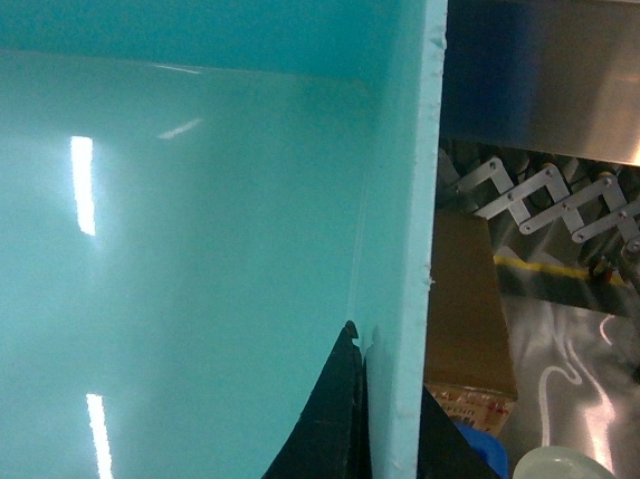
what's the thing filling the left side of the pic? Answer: a smooth teal panel, maybe a bin wall
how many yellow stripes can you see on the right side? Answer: There is one yellow stripe.
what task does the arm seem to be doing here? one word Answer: Picking
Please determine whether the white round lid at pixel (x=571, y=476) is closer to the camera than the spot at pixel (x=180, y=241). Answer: No
